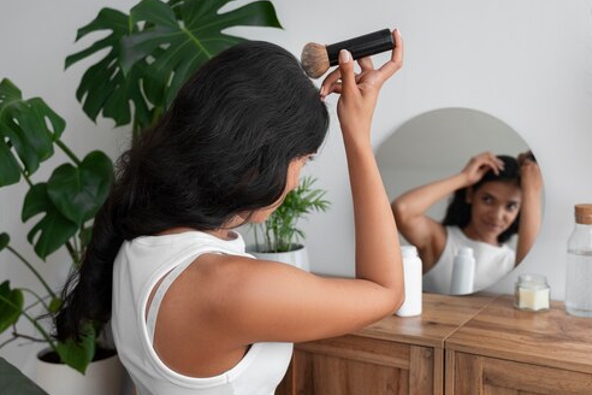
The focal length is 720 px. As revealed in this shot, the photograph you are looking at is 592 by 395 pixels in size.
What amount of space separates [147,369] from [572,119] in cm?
117

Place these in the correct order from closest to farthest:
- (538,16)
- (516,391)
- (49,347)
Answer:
(516,391)
(538,16)
(49,347)

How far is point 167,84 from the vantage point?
1.98 m

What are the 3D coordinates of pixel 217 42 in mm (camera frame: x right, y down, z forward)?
(-204, -399, 1861)

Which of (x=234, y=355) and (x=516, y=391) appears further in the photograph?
(x=516, y=391)

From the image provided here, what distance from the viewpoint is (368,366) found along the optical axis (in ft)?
5.14

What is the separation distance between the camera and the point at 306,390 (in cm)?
166

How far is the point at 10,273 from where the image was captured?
2.76 metres

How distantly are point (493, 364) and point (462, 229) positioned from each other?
0.51m

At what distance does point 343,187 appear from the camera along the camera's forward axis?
80.6 inches

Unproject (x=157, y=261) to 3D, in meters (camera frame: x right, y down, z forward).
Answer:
(-0.21, 0.10, 1.08)

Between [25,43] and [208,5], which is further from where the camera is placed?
[25,43]

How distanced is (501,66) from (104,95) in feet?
3.59

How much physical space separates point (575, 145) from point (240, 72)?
39.6 inches

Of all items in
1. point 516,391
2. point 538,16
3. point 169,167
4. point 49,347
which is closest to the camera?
point 169,167

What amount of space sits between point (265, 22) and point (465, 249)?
77cm

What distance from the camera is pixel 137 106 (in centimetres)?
206

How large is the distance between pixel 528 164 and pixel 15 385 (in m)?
1.25

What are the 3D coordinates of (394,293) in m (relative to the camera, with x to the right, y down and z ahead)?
(0.16, 0.16, 1.19)

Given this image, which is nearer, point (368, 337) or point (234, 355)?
point (234, 355)

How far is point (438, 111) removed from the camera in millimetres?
1865

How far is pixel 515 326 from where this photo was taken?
1.54 m

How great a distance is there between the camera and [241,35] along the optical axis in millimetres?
2154
